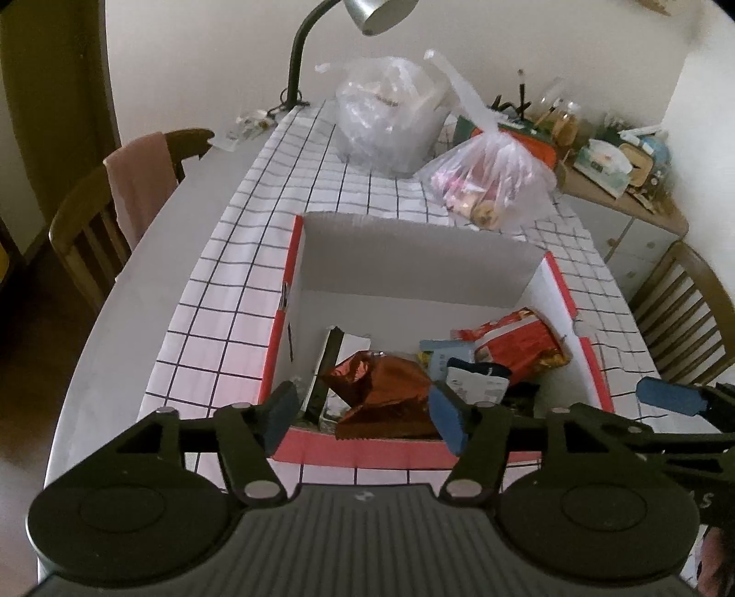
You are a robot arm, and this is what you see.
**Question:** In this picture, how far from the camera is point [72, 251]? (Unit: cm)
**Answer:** 46.0

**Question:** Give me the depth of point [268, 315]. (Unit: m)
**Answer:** 0.372

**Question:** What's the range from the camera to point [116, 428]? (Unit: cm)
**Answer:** 25.7

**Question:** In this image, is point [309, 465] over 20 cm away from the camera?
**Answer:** Yep.

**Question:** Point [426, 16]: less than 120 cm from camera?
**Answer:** Yep.

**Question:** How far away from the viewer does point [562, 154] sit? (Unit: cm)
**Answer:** 72.9

